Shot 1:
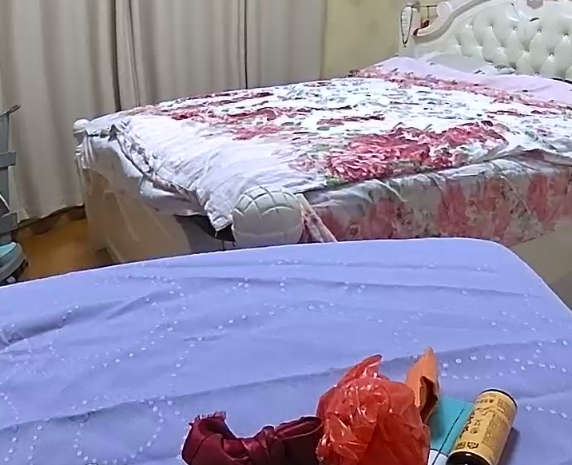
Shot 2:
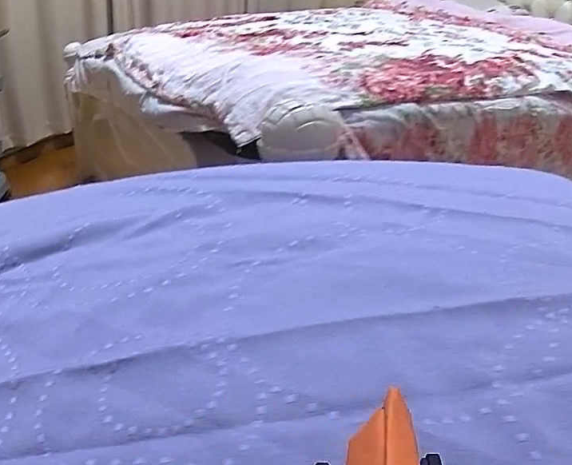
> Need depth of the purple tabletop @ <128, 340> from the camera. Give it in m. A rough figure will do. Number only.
0.22
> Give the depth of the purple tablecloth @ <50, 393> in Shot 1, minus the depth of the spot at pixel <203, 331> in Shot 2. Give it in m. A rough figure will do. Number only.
0.07
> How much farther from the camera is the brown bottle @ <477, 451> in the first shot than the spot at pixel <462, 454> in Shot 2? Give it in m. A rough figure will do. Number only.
0.04
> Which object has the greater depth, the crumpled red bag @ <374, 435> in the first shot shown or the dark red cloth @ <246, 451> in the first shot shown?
dark red cloth
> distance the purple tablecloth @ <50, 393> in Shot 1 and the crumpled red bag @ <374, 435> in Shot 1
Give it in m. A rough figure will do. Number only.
0.23
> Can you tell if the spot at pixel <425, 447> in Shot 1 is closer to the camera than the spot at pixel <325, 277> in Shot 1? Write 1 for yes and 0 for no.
1
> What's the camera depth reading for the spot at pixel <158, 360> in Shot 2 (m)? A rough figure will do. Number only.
0.21
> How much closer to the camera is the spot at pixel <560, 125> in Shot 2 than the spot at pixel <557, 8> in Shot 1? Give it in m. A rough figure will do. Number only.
1.10
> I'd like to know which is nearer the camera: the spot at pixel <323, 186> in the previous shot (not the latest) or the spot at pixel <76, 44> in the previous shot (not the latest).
spot at pixel <323, 186> in the previous shot (not the latest)
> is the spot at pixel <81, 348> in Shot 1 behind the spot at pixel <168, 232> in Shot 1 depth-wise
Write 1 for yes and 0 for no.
0
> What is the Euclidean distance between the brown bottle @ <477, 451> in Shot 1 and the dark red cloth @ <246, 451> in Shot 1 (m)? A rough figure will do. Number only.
0.11
